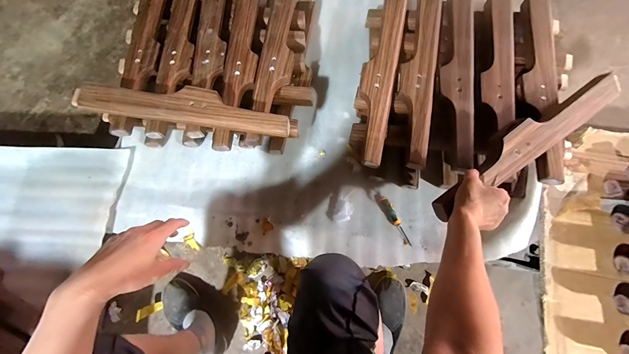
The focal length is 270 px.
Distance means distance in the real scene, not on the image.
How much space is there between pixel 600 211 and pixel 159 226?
102.6 centimetres

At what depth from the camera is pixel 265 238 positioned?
70.2cm

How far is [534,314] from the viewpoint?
2.479 ft

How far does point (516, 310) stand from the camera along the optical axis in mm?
780

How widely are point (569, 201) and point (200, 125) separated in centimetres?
94.1

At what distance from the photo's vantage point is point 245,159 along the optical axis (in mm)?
773

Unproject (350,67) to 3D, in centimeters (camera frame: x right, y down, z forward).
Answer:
(11.4, -34.9, 84.6)

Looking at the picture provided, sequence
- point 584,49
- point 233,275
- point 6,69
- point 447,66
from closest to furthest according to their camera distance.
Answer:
point 447,66, point 233,275, point 584,49, point 6,69

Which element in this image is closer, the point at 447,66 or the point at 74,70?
the point at 447,66

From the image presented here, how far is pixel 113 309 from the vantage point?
82.5cm

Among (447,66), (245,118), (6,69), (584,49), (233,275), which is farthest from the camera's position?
(6,69)

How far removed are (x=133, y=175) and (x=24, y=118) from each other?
0.715 metres

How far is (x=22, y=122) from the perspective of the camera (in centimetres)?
105.0

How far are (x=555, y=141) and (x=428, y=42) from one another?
386mm

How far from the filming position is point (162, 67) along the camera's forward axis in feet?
2.387

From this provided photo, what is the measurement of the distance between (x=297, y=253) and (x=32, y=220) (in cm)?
77.9

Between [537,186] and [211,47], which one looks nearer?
[537,186]

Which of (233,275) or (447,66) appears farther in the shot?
(233,275)

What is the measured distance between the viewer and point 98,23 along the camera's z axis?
1154 millimetres

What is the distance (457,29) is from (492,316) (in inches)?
28.27

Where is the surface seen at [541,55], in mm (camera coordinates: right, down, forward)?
(600, -321, 704)

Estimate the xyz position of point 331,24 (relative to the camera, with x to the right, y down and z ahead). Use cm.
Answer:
(5.7, -51.3, 89.4)

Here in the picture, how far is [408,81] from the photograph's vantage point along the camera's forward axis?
689mm
